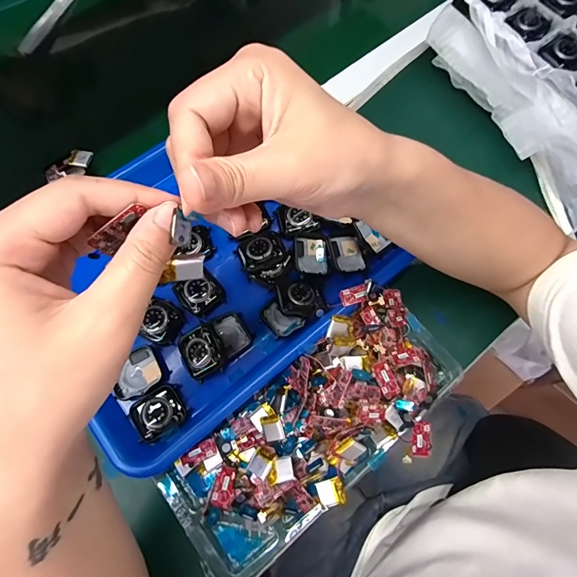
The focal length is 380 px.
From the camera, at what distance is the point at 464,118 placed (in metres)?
0.415

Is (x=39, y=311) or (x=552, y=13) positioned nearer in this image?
(x=39, y=311)

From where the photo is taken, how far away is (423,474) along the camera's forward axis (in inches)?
17.64

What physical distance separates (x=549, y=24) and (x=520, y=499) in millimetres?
442

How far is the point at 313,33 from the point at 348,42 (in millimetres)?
122

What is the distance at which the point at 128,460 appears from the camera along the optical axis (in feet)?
0.946

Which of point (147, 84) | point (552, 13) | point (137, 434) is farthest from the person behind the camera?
point (147, 84)

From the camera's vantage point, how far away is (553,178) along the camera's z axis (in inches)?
15.11

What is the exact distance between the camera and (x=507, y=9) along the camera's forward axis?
38.7 centimetres

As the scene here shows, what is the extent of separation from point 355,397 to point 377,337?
5.4 cm

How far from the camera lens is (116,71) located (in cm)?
91.9

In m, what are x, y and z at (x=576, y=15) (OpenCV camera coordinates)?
(0.291, -0.275, 0.380)

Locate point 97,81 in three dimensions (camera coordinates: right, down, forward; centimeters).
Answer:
(-46.3, -50.1, 91.1)

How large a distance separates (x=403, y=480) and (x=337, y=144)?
0.428 metres

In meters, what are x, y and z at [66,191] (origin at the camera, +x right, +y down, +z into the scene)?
(-0.078, -0.034, 0.133)

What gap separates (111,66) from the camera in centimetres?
91.0

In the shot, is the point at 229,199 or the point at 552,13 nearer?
the point at 229,199

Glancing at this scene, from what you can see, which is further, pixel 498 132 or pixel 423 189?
pixel 498 132

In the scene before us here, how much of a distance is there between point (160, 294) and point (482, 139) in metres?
0.370

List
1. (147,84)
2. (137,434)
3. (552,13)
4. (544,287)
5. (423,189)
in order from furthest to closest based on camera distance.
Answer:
(147,84) > (552,13) > (137,434) > (544,287) > (423,189)

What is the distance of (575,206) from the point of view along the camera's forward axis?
38.1cm

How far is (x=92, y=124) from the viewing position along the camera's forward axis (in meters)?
0.948
